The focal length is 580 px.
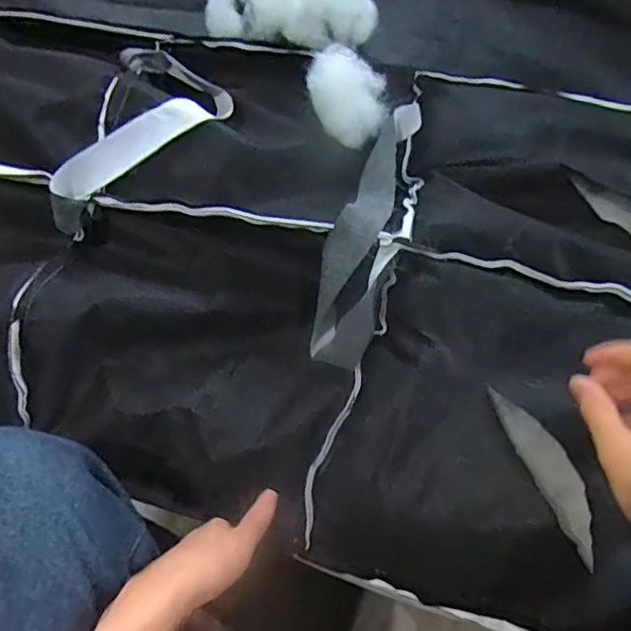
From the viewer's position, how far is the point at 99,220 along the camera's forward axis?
0.540 meters

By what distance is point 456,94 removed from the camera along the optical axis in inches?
23.62

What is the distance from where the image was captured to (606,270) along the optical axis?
18.92 inches

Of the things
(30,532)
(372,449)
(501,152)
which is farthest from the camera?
(501,152)

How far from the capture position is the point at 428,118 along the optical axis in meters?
0.595

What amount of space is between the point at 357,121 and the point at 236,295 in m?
0.221

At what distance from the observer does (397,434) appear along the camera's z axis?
441 millimetres

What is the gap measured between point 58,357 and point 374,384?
266mm

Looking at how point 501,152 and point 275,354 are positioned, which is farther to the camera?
point 501,152

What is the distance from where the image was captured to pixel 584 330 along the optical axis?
461 mm

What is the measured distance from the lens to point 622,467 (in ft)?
1.072

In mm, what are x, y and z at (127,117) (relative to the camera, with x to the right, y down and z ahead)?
(-175, -183, 541)

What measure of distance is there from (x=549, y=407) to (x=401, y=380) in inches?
4.36

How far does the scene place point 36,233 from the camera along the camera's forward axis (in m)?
0.536

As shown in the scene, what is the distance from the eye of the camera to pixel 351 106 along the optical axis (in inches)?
22.79

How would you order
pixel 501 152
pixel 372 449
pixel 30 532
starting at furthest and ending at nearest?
pixel 501 152 > pixel 372 449 > pixel 30 532

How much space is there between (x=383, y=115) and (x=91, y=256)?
31.6 cm

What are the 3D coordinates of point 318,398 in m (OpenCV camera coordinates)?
(0.003, 0.069, 0.484)

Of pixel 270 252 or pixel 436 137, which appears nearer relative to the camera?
pixel 270 252

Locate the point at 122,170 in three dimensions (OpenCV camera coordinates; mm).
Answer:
(-176, -133, 530)

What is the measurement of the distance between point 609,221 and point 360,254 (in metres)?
0.224

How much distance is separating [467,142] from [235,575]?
1.434 ft

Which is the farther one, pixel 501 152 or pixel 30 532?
pixel 501 152
